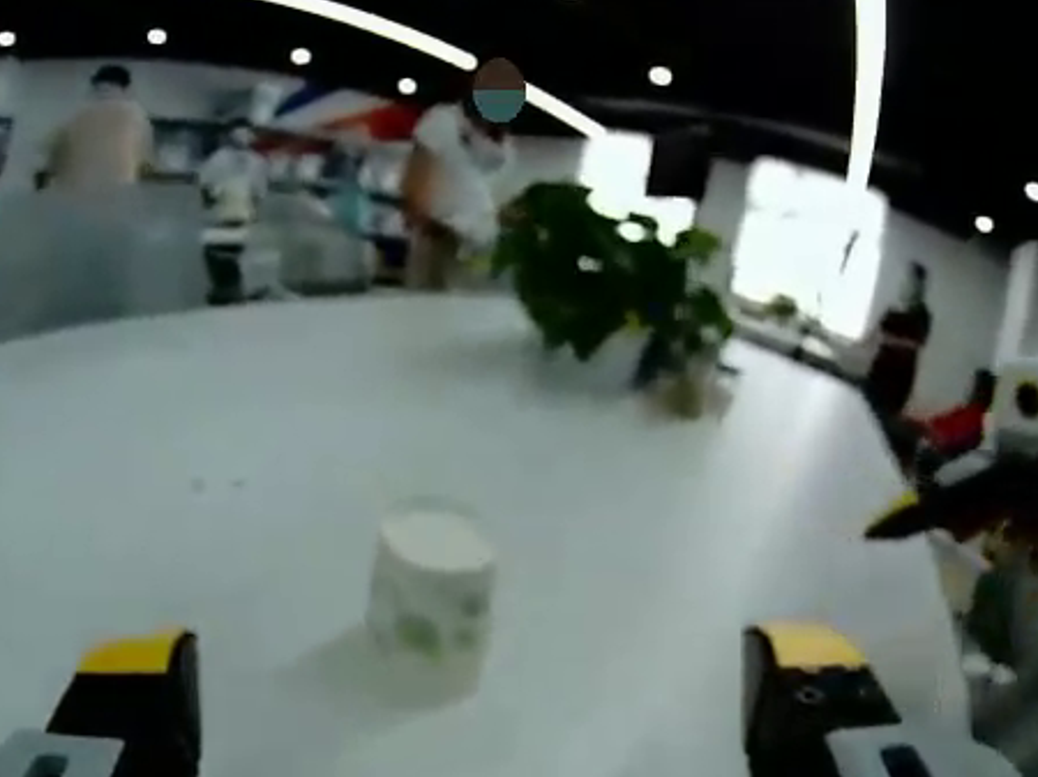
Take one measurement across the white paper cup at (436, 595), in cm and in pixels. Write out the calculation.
Real size ≈ 4.9 cm
Endpoints: (373, 587), (489, 602)
Size in pixels = √((489 − 373)² + (602 − 587)²) = 117 px
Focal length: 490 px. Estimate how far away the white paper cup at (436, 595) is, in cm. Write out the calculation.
Depth = focal length × real size ÷ size in pixels = 490 × 4.9 ÷ 117 = 20.5 cm
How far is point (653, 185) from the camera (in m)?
1.97
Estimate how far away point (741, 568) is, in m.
0.35
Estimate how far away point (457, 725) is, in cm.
20.2
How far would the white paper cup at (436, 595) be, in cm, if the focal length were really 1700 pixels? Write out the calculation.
Depth = focal length × real size ÷ size in pixels = 1700 × 4.9 ÷ 117 = 71.2 cm
